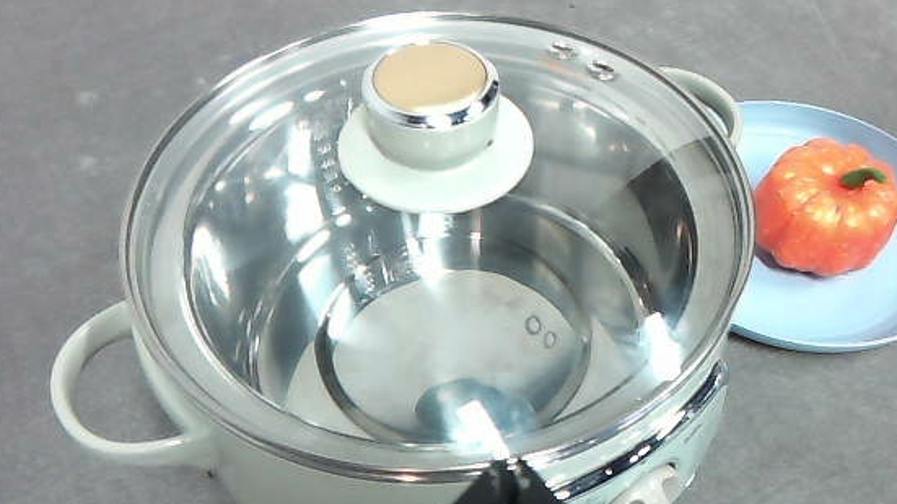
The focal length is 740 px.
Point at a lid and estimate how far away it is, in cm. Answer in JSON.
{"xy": [502, 301], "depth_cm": 38.8}
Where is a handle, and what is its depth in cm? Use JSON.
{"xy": [188, 447], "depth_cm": 25.2}
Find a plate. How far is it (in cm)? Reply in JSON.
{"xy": [871, 308], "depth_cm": 43.0}
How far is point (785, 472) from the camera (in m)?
0.378
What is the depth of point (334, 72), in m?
0.345
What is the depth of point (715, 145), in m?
0.312
